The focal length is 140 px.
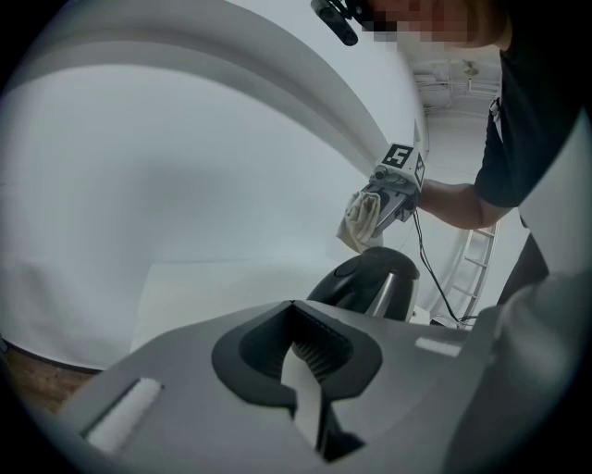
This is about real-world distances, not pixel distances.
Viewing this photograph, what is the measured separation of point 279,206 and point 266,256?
205 mm

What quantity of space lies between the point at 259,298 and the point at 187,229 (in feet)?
0.92

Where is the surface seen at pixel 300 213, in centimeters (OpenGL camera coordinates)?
(1.7, 9.2, -57.2)

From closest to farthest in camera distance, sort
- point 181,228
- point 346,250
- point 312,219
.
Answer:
point 181,228 < point 312,219 < point 346,250

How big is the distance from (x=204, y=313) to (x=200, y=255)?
0.21m

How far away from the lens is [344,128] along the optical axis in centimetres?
54.0

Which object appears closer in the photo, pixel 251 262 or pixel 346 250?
pixel 251 262

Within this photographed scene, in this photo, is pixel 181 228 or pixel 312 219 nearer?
pixel 181 228

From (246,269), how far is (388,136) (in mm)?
893

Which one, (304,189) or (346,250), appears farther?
(346,250)

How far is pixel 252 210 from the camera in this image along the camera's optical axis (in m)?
0.44

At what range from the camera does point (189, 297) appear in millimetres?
260

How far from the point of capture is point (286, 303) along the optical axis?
0.10m

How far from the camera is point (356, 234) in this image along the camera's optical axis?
20.9cm

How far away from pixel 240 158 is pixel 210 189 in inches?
4.82

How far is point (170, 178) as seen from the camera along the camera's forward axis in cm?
26.9

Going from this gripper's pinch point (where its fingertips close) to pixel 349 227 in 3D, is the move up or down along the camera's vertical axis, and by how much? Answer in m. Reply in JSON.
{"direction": "up", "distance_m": 0.067}

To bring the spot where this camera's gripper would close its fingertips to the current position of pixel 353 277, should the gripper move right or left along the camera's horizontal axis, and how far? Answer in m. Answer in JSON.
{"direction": "right", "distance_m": 0.051}

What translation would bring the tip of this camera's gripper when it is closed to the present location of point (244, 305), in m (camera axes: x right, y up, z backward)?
(-0.127, -0.110, -0.184)

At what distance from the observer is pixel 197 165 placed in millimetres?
300

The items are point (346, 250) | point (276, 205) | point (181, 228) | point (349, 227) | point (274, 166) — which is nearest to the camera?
point (349, 227)

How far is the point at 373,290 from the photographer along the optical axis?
0.14 metres

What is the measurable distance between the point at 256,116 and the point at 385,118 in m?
0.60

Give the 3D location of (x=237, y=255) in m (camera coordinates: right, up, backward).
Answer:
(-0.207, -0.072, -0.469)

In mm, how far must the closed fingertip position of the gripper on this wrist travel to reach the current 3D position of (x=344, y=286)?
46

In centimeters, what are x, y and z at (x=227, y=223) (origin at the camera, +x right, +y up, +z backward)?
(-21.5, 3.8, -40.9)

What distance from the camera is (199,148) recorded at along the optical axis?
0.29 meters
